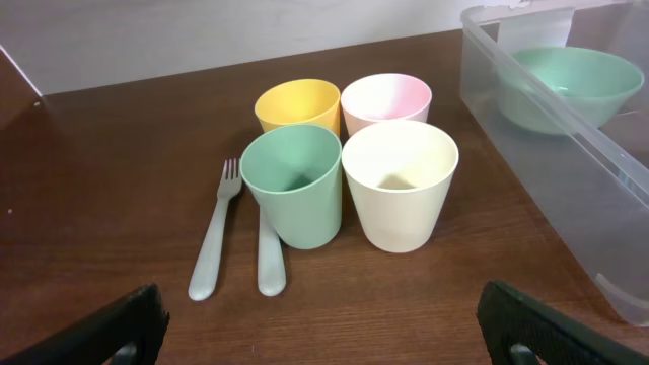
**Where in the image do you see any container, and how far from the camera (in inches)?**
column 568, row 152, 8.8 inches

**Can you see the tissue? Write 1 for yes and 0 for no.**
0

